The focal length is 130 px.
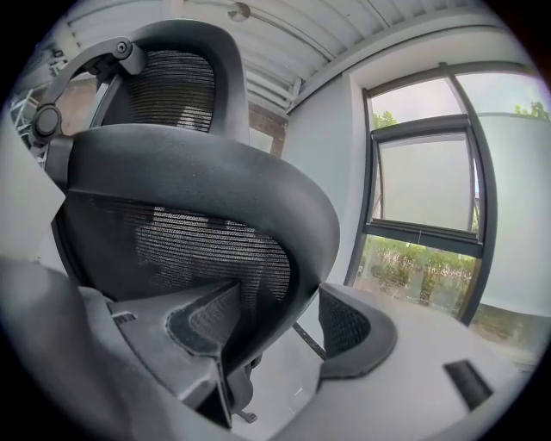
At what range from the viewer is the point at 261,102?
148.6cm

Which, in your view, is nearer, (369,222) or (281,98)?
(369,222)

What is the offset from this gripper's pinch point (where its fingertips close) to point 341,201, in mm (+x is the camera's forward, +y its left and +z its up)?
(791, -485, 184)

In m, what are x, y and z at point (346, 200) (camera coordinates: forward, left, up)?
(0.863, -0.502, 0.140)

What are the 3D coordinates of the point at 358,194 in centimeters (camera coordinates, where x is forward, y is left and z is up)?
(93.7, -65.9, 20.5)

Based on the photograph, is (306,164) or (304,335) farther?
(306,164)

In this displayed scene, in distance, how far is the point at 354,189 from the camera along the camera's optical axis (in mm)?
894

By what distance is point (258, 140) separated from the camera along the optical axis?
4.608ft

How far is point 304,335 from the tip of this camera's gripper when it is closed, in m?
1.300

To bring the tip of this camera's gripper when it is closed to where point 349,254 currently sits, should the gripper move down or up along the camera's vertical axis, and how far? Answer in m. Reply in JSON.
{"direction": "down", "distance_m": 0.234}

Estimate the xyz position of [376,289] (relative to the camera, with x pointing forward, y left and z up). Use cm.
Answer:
(84.0, -82.5, -57.9)

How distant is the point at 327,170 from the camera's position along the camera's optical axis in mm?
1052

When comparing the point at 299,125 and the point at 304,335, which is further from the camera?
the point at 299,125

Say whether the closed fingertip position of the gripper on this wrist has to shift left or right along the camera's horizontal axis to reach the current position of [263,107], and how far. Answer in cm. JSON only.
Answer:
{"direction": "left", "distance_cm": 18.3}

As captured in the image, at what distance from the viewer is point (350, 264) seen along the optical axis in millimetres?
983

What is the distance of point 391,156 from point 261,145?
4.556 ft

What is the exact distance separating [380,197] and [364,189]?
192mm

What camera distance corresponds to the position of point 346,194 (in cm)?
86.7

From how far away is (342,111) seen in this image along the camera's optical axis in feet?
3.093

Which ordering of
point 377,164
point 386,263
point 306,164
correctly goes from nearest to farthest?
point 386,263, point 377,164, point 306,164

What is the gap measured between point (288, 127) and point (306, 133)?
595 millimetres

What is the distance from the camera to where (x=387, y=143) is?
2.851 ft

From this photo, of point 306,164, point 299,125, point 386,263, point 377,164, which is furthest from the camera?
point 299,125

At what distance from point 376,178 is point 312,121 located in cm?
100.7

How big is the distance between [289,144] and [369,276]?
6.033 ft

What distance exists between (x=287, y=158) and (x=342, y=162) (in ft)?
2.984

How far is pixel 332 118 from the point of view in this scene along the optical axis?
1.044 meters
